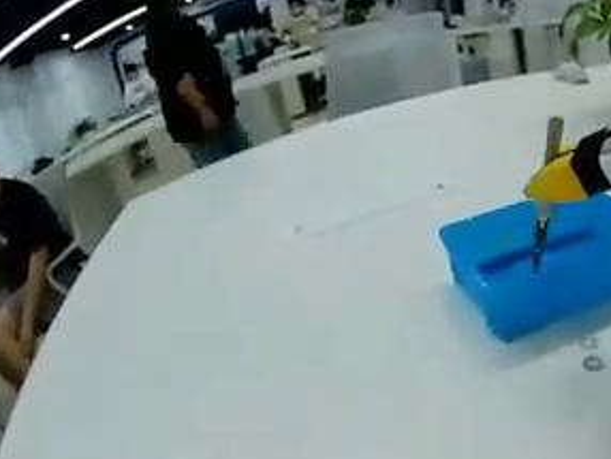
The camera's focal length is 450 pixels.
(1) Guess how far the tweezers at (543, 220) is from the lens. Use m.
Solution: 0.281 m
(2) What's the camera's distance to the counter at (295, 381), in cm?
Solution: 37.2 cm
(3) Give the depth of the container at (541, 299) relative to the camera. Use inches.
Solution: 11.8 in
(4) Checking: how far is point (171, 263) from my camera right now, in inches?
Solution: 27.1 in
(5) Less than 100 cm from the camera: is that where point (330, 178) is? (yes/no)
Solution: Yes
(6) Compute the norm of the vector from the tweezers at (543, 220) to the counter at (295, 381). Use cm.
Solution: 24.0 cm
